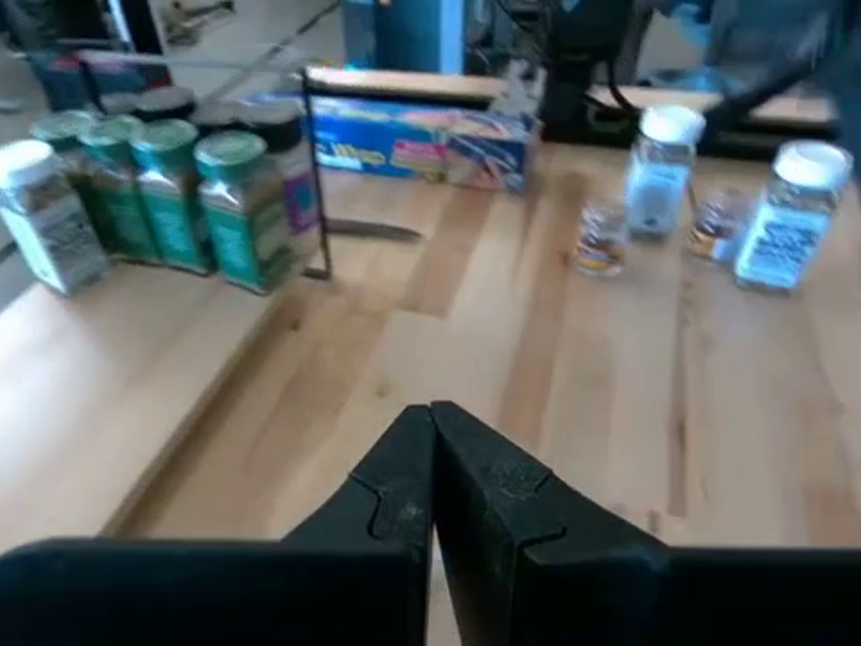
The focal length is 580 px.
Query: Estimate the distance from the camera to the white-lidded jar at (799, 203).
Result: 16.0 inches or so.
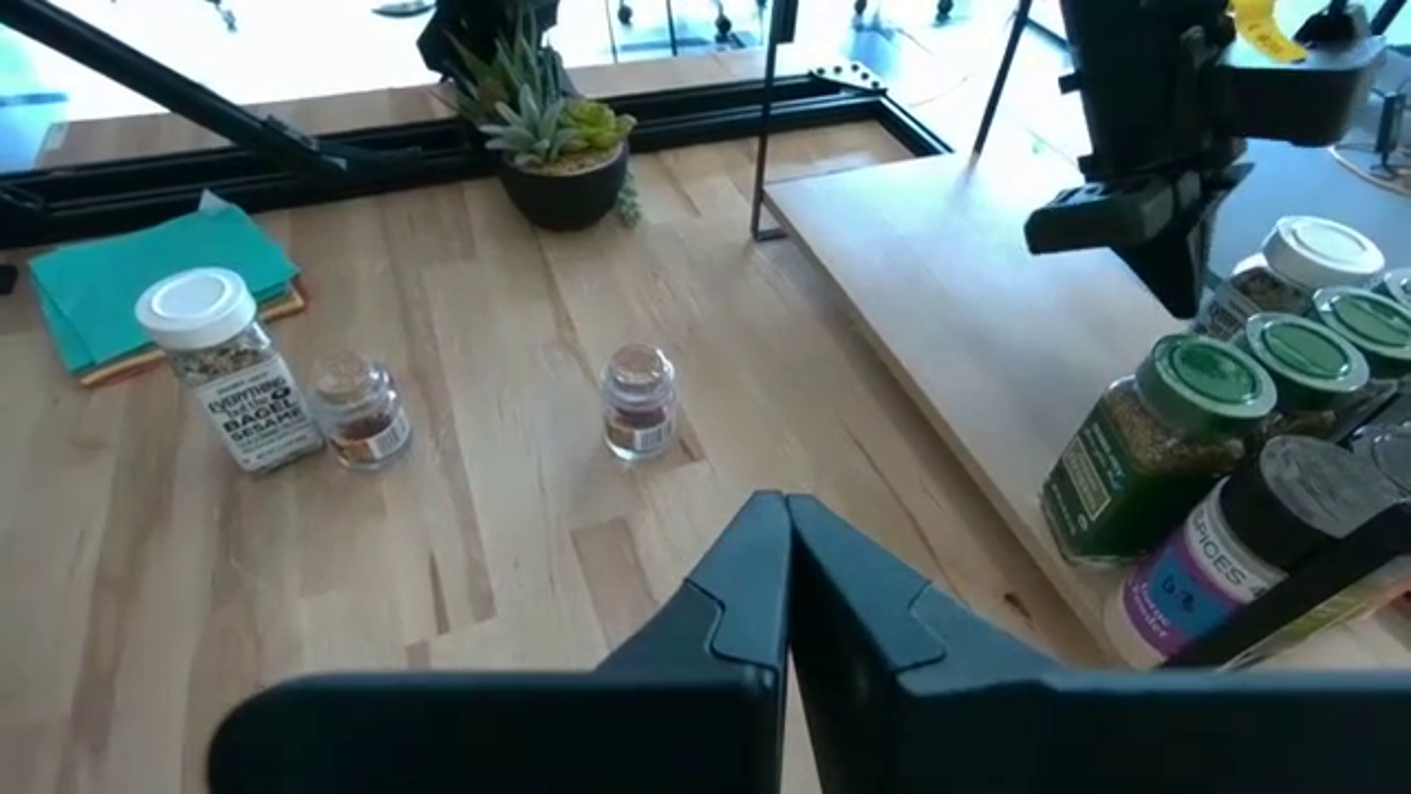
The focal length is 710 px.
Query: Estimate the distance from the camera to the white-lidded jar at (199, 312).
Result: 12.5 inches or so.
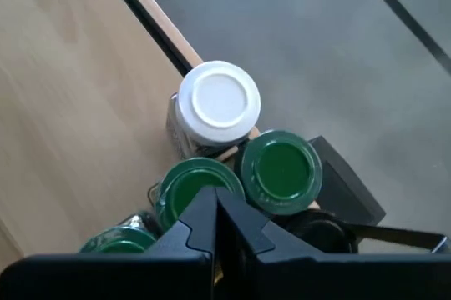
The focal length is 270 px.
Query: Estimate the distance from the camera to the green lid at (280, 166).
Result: 5.5 inches or so.
